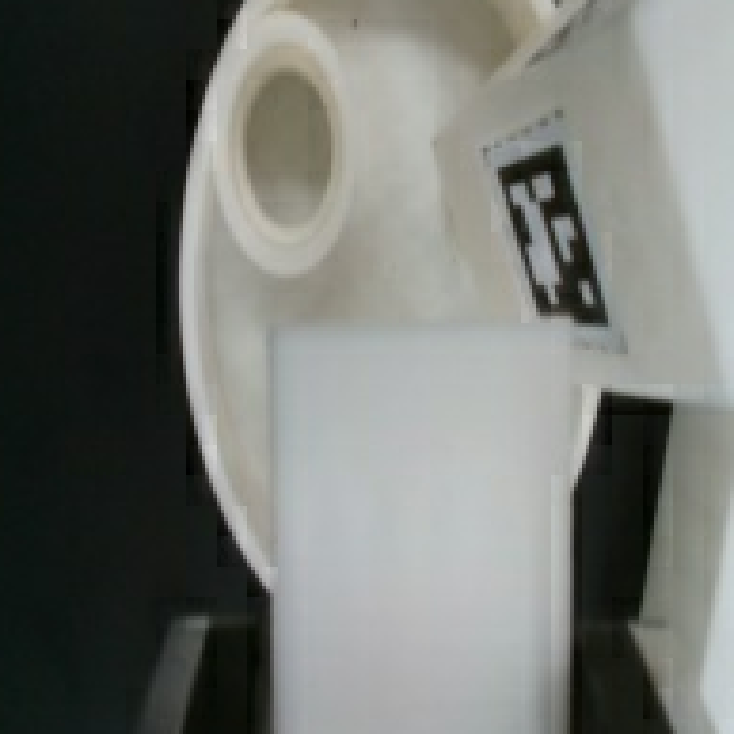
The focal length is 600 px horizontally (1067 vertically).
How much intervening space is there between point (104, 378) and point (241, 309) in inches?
1.64

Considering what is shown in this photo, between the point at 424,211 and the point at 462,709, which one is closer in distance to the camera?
the point at 462,709

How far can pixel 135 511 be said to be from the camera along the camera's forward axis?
0.560ft

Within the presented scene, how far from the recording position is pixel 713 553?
15.7 centimetres

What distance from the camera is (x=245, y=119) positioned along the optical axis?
15.0cm

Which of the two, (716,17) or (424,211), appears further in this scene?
(424,211)

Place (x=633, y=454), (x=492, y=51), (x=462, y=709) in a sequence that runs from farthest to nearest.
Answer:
1. (x=633, y=454)
2. (x=492, y=51)
3. (x=462, y=709)

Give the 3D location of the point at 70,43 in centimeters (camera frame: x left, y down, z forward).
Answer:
(7.7, -4.7, 15.7)

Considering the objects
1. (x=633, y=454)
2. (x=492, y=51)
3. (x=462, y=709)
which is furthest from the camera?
(x=633, y=454)

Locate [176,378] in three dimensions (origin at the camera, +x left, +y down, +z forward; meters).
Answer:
(0.053, 0.002, 0.168)

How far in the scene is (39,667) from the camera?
0.173 m

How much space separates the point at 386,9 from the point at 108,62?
73mm

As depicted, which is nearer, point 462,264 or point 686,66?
point 686,66

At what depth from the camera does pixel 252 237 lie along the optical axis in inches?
5.37

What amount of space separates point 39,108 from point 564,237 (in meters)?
0.134

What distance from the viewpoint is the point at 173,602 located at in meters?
0.174

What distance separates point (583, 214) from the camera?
100 mm

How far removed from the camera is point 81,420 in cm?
16.7

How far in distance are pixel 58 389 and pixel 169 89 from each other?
0.055 meters

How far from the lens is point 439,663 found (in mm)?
75

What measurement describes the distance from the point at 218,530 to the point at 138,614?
0.026m

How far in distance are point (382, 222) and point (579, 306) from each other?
6.2cm

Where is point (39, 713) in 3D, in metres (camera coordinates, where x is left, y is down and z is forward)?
(0.093, 0.056, 0.174)
